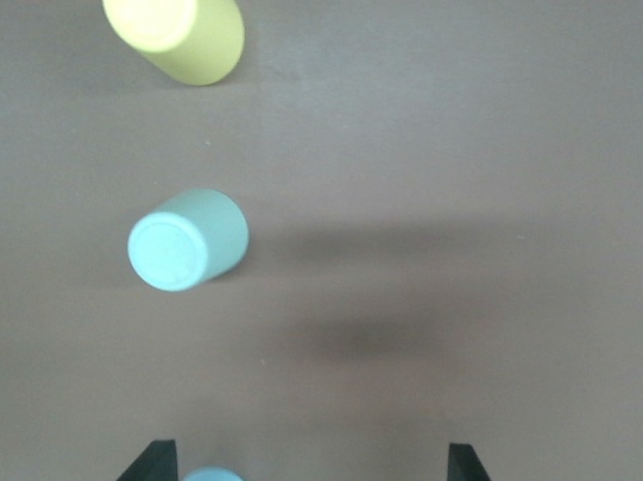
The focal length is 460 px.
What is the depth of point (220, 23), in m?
0.309
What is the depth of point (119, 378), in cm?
43.4
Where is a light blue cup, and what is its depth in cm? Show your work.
Pixel: (187, 242)
Edge pixels: (167, 200), (207, 279)
Apparent span = sqrt((207 - 167)**2 + (279 - 200)**2) = 89 px
Actual span ~ 6.3 cm
Depth = focal length * actual span / apparent span = 460 * 6.3 / 89 = 32.6 cm
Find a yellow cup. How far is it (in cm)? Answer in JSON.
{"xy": [193, 38], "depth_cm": 28.7}
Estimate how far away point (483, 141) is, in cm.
36.6
